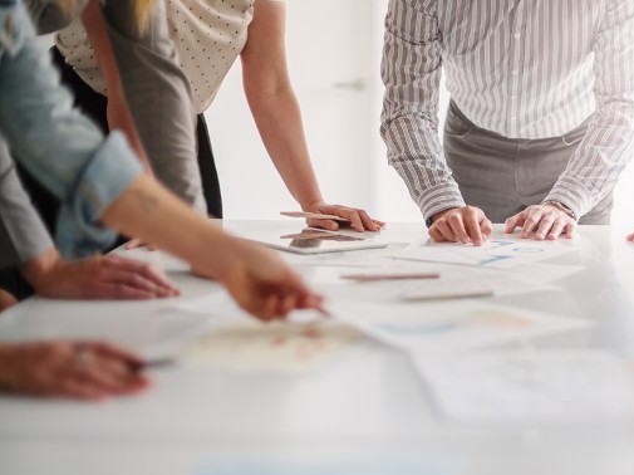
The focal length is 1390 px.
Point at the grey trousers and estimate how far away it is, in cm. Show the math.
Pixel: (510, 169)
Opposite edges: (443, 147), (613, 200)
Span in the image = sqrt((613 - 443)^2 + (200 - 147)^2) = 178 px
Actual span: about 35.8 cm
Depth = focal length * actual span / span in the image = 1390 * 35.8 / 178 = 279.6 cm
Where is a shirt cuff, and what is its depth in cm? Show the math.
Pixel: (96, 199)
Opposite edges: (67, 258), (124, 136)
Span in the image = sqrt((124 - 67)^2 + (258 - 136)^2) = 135 px
Actual span: about 13.8 cm
Depth = focal length * actual span / span in the image = 1390 * 13.8 / 135 = 142.1 cm
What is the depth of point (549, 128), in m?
2.778
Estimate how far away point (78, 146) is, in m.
1.440
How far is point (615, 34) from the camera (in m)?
2.563
